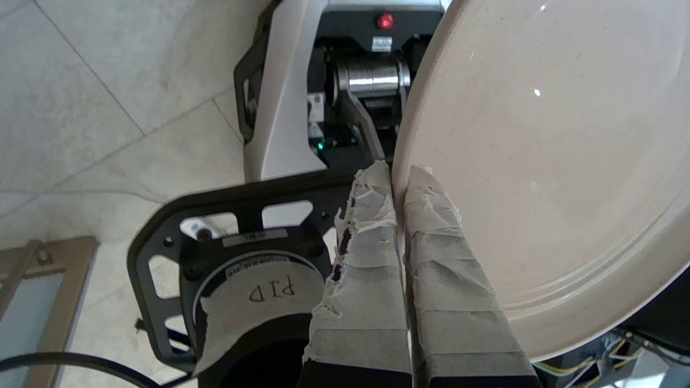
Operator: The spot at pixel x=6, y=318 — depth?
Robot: 83.5 cm
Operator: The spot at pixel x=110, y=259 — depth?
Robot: 113.9 cm
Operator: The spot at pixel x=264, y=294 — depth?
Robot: 24.1 cm
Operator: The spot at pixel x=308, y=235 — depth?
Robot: 29.1 cm
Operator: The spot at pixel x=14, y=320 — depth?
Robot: 83.9 cm
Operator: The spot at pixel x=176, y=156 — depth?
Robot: 106.5 cm
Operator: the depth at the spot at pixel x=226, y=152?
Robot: 110.9 cm
